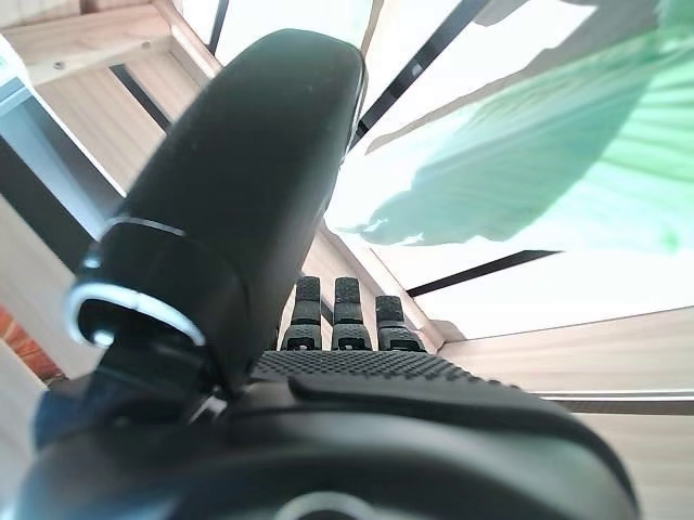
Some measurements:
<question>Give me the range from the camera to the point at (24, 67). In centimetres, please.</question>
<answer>In this image, the depth of the point at (24, 67) is roughly 19.5 cm.</answer>
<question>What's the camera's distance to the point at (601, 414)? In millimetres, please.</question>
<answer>From where the picture was taken, the point at (601, 414) is about 164 mm away.</answer>
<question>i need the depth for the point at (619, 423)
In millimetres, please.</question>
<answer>The camera is separated from the point at (619, 423) by 154 mm.</answer>
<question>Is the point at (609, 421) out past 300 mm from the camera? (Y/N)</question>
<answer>N</answer>
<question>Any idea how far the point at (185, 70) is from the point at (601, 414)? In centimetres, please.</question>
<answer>The point at (185, 70) and the point at (601, 414) sit about 33.5 cm from each other.</answer>
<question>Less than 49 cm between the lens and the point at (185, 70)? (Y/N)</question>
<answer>Y</answer>
